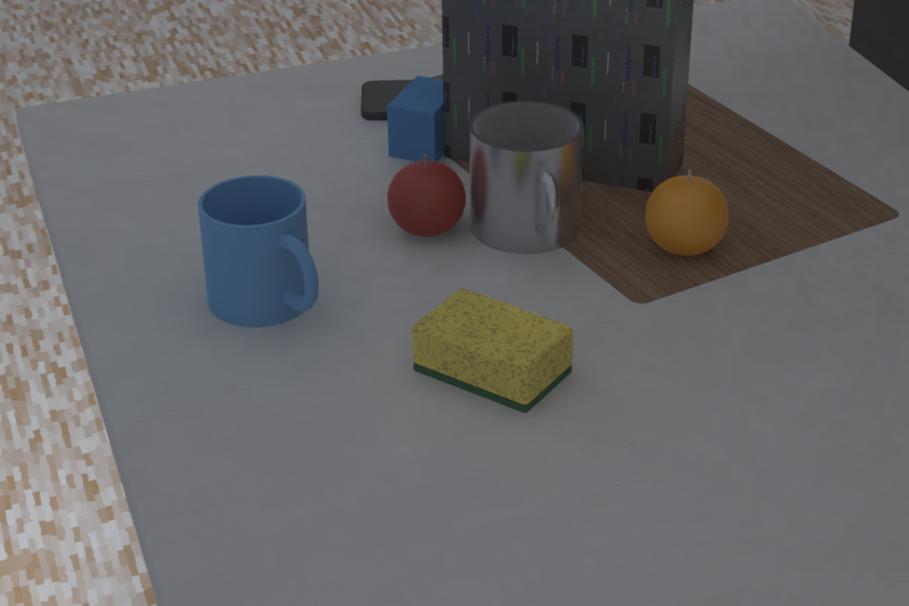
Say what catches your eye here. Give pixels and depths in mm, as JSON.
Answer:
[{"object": "sponge", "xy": [493, 349], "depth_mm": 1202}]

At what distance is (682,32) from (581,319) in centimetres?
26.8

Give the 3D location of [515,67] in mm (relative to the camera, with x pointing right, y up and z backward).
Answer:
(50, 196, -1453)

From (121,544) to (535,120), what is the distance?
120.8cm

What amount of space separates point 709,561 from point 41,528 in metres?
1.545

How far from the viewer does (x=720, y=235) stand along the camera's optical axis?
4.463ft

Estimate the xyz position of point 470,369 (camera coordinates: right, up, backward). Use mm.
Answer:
(11, -46, -1215)

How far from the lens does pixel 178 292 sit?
4.408 ft

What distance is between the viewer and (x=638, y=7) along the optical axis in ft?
4.547

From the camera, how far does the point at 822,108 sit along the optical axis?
62.92 inches

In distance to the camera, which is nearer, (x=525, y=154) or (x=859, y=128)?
(x=525, y=154)

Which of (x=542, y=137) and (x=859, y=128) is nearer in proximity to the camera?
(x=542, y=137)

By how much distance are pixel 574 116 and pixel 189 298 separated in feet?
1.098

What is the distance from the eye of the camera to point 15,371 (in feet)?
9.029

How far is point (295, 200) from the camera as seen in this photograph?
4.301ft

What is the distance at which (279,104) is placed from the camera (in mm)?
1618

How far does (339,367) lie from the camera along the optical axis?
4.115 ft

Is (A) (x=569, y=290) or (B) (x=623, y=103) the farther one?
(B) (x=623, y=103)
